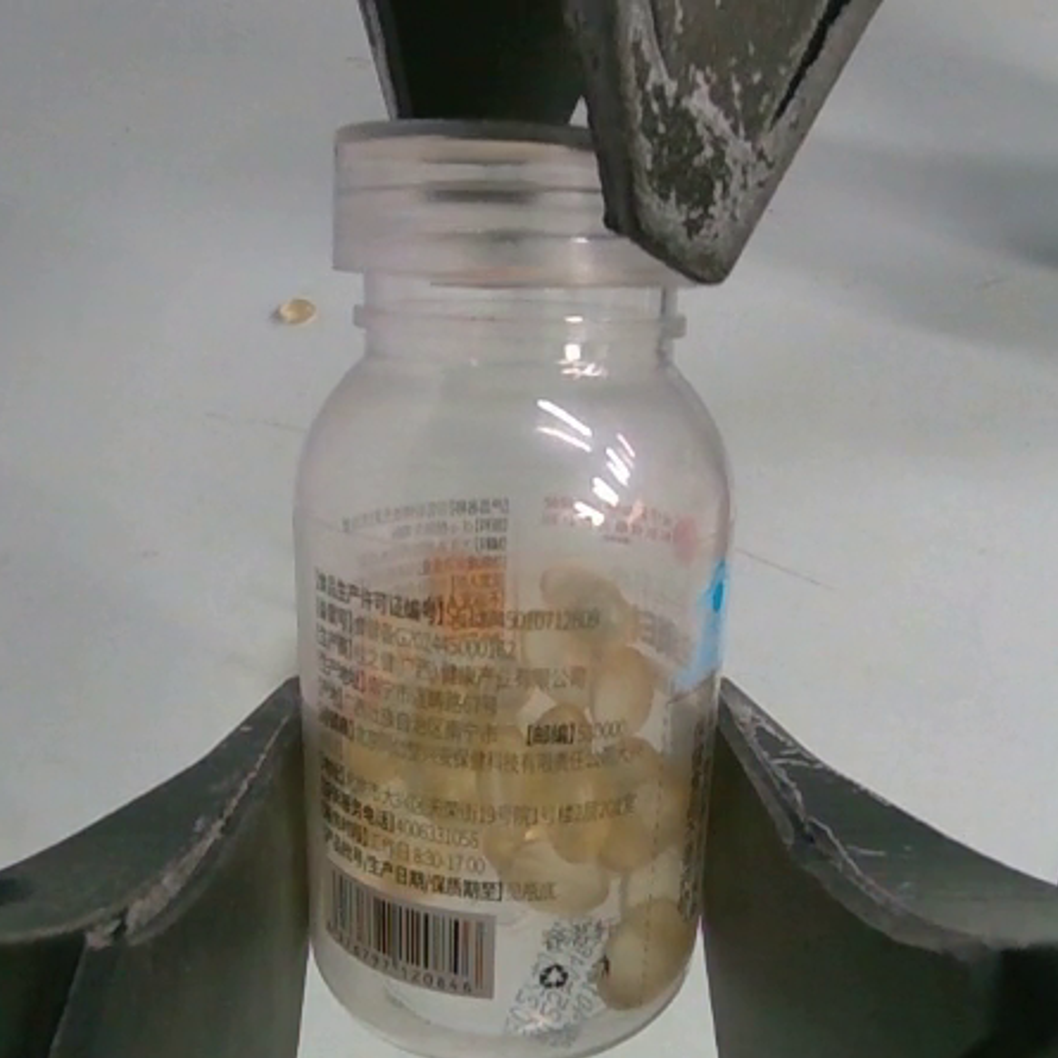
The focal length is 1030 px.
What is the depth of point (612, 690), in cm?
10.3
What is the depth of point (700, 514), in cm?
10.6
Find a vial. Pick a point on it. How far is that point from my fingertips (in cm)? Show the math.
Where the fingertips would meet: pixel (521, 703), depth ≈ 14.9 cm
Vial: pixel (514, 517), depth ≈ 9.8 cm
Ahead = object depth - fingertip depth = 9.8 - 14.9 = -5.1 cm
Right of the fingertips ≈ 0.0 cm
Down from the fingertips ≈ -2.4 cm
Straight-line distance = √(ahead² + right² + down²) = √((-5.1)² + 0.0² + (-2.4)²) = 5.6 cm
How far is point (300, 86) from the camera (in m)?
0.499
